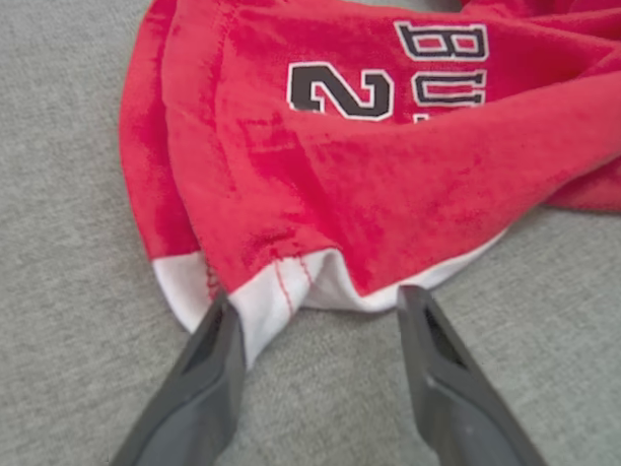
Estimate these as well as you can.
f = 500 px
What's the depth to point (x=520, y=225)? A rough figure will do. Looks like 5 inches.
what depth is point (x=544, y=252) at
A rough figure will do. Approximately 5 inches.
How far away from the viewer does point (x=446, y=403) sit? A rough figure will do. Roughly 3 inches.
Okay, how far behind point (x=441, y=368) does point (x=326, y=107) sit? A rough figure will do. Point (x=326, y=107) is farther by 2 inches.
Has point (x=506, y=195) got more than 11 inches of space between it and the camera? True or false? false
